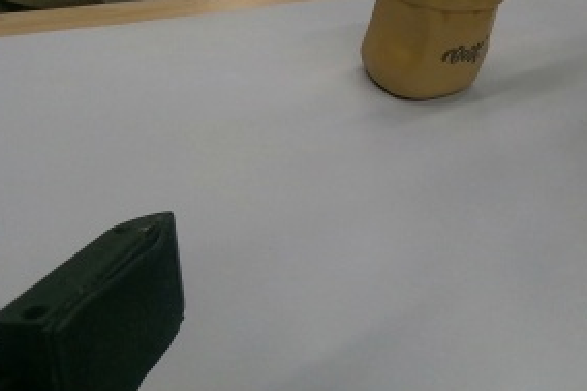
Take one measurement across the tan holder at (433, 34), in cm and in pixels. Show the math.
Actual size ~ 7.5 cm
Opposite edges: (374, 7), (488, 38)
Size in pixels = sqrt((488 - 374)**2 + (38 - 7)**2) = 118 px
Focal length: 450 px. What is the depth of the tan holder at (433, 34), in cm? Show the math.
Depth = focal length * actual size / size in pixels = 450 * 7.5 / 118 = 28.6 cm
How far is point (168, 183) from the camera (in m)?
0.22
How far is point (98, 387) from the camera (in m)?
0.06
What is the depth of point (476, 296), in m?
0.19
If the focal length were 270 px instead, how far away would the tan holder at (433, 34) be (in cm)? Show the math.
Depth = focal length * actual size / size in pixels = 270 * 7.5 / 118 = 17.2 cm
